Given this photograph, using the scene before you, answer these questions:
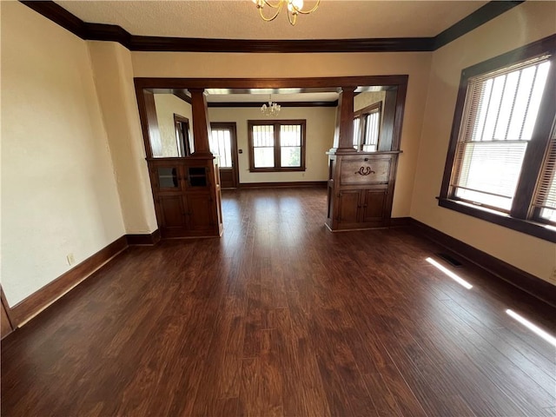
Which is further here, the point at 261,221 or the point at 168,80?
the point at 261,221

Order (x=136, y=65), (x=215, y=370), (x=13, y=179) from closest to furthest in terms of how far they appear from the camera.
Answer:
(x=215, y=370) → (x=13, y=179) → (x=136, y=65)

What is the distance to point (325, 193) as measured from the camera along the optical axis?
680 centimetres

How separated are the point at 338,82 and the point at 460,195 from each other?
226 centimetres

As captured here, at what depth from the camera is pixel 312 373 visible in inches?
54.9

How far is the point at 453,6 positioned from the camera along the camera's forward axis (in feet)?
7.85

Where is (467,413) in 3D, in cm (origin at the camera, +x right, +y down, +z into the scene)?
(99, 108, 116)

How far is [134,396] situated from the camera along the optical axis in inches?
50.5

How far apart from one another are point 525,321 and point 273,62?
3834 millimetres

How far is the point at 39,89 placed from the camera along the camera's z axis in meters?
2.07

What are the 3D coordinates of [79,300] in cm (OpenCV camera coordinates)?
(-193, 89, 216)

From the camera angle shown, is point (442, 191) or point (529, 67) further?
point (442, 191)

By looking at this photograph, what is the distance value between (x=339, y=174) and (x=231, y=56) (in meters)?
2.30

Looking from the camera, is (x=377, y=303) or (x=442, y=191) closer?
(x=377, y=303)

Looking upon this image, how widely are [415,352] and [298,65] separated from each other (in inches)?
137

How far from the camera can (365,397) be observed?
4.12 ft

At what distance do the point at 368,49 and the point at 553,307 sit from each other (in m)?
3.49

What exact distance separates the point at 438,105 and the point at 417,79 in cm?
52

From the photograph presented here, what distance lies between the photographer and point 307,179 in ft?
25.8

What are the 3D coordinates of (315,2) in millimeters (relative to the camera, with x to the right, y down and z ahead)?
(394, -2152, 2314)

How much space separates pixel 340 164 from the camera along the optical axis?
351 centimetres

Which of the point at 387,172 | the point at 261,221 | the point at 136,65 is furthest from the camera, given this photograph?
the point at 261,221

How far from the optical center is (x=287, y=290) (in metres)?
2.22
